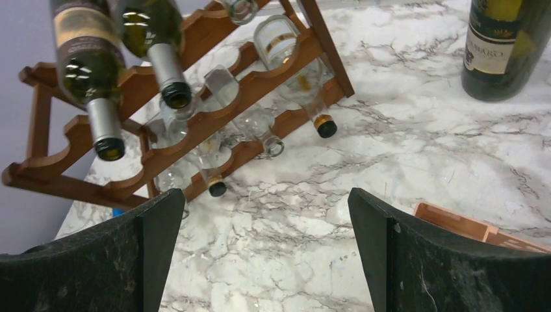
Moving forward 9 in along where it's aimed, does the hand stay short of the rack at pixel (35, 175)?
Answer: No
Moving forward 14 in along where it's aimed, does the hand stay short of the wine bottle at pixel (148, 19)?
Answer: No
how far left-right is the wine bottle at pixel (148, 19) relative to the hand
Answer: Left by 5.1 in
right shift needed to reach the rack at pixel (35, 175)?
Answer: No
